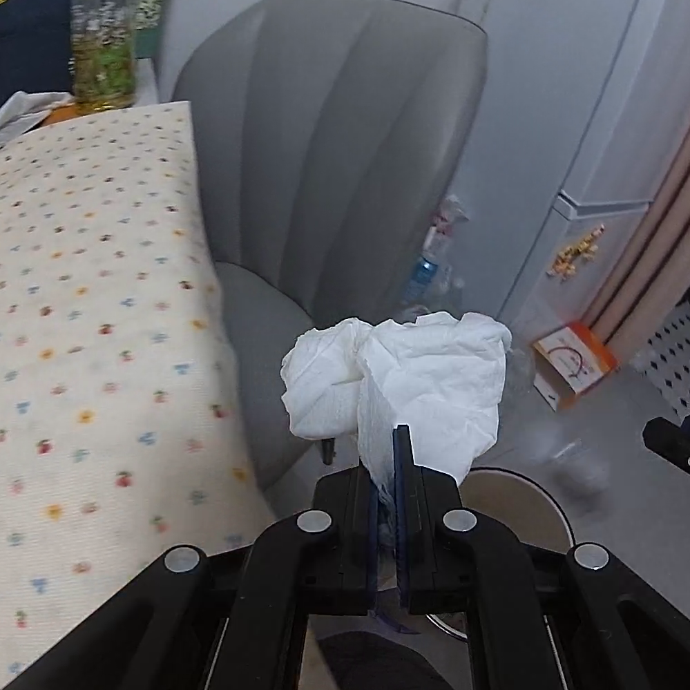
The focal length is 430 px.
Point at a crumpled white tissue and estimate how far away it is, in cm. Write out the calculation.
Pixel: (401, 380)
Endpoints: (288, 416), (501, 400)
Size in the image = sqrt((501 - 288)^2 + (416 - 400)^2) = 214 px
Physical size ≈ 7.2 cm
Distance = focal length * physical size / size in the image = 430 * 7.2 / 214 = 14.5 cm
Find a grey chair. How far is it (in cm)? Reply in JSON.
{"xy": [340, 152], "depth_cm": 50.6}
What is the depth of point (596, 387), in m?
1.275
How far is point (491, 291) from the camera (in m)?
1.090
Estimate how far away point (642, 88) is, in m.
0.606
